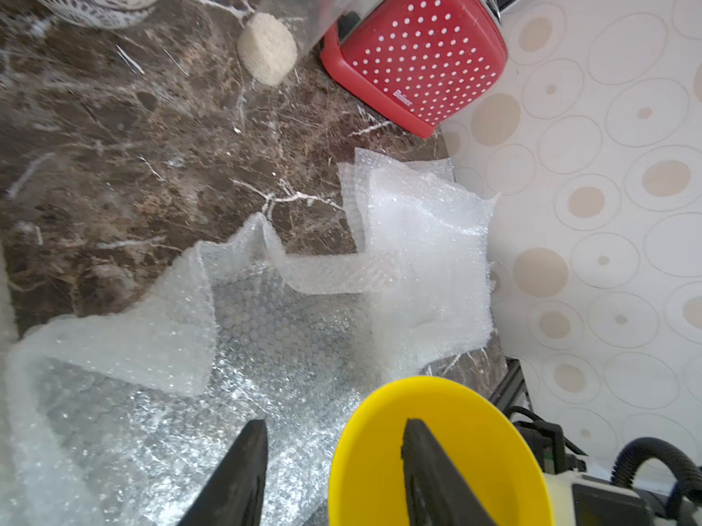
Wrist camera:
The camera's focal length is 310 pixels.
* **the surface at (479,1) depth value:** 40.1 cm
* **the surface at (602,431) range from camera:** 68.6 cm
* **distance camera to the surface at (44,307):** 19.5 cm
* **the surface at (218,7) depth from viewpoint:** 34.5 cm
* **more remote of the surface at (273,332) and the surface at (340,309):** the surface at (340,309)
* **depth at the surface at (185,169):** 28.1 cm
